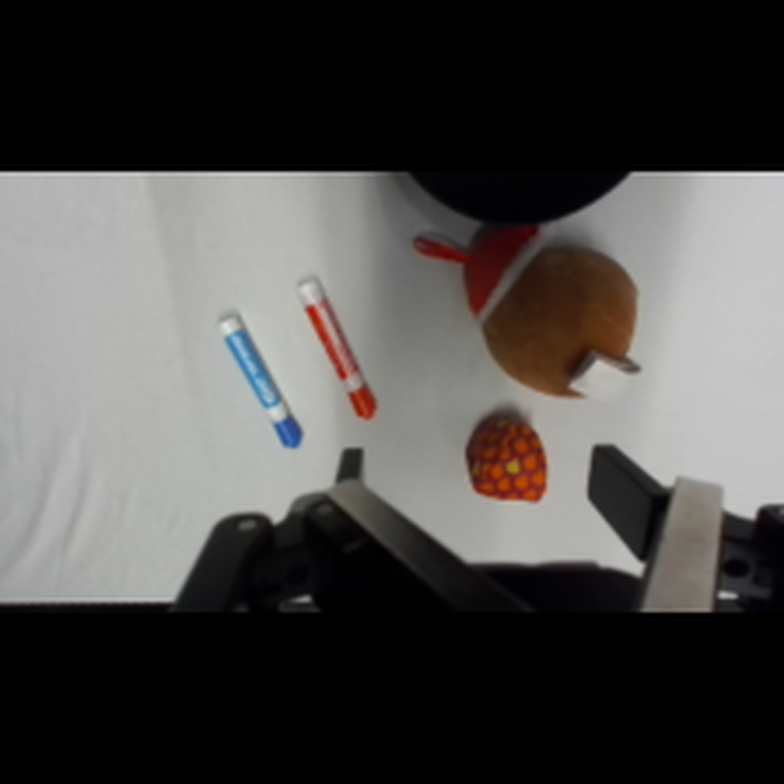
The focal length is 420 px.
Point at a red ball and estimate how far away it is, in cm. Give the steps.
Pixel: (509, 456)
Opposite edges: (467, 456), (544, 456)
Span in pixels = 544 - 467 = 77 px
Physical span: about 6.0 cm
Depth = focal length * physical span / span in pixels = 420 * 6.0 / 77 = 32.7 cm
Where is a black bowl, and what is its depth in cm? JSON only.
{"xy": [509, 194], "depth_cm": 28.8}
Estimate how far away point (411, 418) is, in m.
0.375
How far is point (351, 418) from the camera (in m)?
0.377
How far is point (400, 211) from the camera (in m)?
0.316
